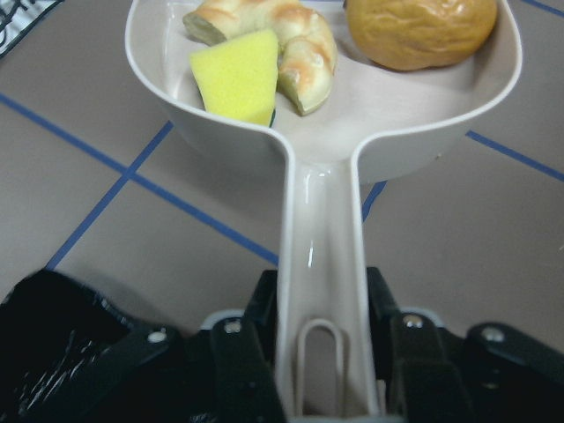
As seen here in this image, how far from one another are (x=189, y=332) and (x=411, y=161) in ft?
0.970

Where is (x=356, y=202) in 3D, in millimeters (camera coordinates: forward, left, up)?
(149, -26, 3)

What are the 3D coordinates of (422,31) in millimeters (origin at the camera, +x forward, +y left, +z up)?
(205, -69, 90)

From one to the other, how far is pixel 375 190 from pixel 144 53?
32.8cm

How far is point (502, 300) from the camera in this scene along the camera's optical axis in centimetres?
42.2

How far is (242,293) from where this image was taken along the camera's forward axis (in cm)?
41.8

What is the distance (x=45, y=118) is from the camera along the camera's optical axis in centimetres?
52.1

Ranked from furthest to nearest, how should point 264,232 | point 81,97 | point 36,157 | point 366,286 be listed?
point 81,97
point 36,157
point 264,232
point 366,286

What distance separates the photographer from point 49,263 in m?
0.427

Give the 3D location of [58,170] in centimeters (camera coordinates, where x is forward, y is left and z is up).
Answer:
(48.5, 27.1, 4.8)

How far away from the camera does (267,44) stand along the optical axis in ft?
0.694

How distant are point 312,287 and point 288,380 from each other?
0.111ft

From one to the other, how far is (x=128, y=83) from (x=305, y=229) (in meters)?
0.495

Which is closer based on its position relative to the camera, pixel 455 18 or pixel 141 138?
pixel 455 18

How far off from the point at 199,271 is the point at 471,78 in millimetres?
314

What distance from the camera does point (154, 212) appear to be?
0.461 m

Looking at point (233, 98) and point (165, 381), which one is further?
point (233, 98)

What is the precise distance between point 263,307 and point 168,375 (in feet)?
0.115

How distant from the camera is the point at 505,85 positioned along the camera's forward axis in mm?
184

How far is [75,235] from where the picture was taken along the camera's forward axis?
443 mm

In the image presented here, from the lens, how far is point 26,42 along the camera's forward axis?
1.926 ft

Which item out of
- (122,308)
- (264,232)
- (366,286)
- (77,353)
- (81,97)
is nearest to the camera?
(366,286)

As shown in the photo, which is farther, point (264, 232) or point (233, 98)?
point (264, 232)
